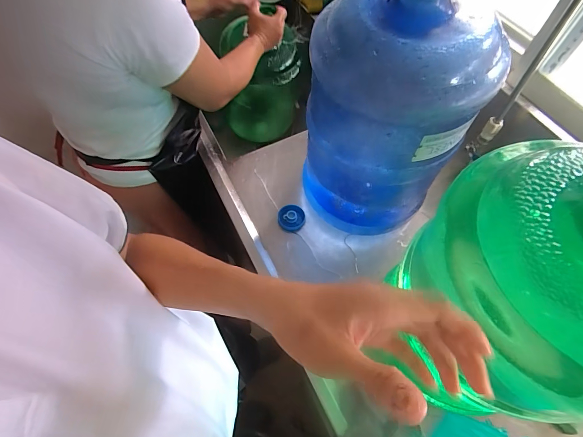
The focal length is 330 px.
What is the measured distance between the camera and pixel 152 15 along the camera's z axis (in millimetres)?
494

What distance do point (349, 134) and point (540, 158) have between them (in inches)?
8.59

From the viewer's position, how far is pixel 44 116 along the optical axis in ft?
1.968

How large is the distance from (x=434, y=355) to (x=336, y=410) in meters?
0.338

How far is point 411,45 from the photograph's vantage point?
1.195ft

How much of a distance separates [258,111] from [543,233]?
3.355ft

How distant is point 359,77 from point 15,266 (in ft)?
1.224

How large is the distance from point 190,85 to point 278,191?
275mm

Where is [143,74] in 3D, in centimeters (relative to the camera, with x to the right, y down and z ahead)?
(-24.0, -23.4, 53.2)

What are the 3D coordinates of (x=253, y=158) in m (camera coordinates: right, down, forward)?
(-0.089, -0.141, 0.774)

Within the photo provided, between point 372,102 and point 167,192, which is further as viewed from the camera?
point 167,192

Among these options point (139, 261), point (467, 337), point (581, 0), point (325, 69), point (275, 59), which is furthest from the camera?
point (275, 59)

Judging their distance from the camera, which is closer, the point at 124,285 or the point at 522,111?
the point at 124,285

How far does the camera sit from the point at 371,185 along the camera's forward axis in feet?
1.673

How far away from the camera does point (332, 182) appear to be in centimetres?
55.3

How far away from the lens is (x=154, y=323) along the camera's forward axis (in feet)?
1.154

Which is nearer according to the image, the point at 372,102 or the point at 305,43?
the point at 372,102

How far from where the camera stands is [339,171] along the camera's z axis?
1.681ft

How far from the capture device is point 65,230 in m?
0.270

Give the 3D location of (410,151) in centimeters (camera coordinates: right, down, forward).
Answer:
(15.7, -8.9, 43.4)

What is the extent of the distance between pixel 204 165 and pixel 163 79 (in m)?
0.233

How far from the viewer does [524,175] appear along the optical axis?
281 mm

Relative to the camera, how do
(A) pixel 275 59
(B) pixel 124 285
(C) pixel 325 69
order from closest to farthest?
(B) pixel 124 285
(C) pixel 325 69
(A) pixel 275 59
